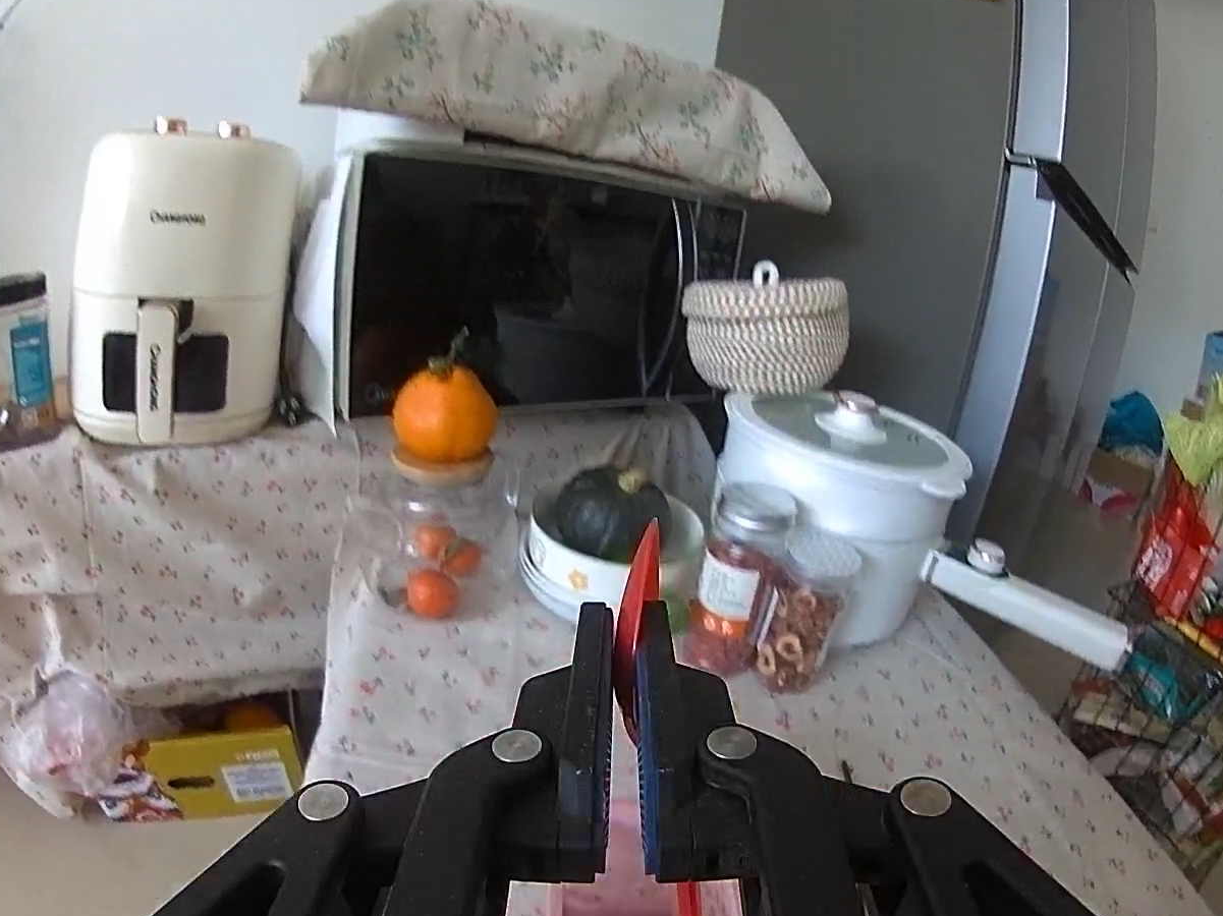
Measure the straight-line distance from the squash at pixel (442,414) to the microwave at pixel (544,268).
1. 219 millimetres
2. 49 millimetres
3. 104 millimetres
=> 1. 219 millimetres
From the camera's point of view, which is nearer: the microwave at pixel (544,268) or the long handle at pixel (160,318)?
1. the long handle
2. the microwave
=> 1. the long handle
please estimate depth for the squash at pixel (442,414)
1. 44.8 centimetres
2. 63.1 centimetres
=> 1. 44.8 centimetres
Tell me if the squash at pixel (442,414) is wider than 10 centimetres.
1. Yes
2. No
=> 2. No
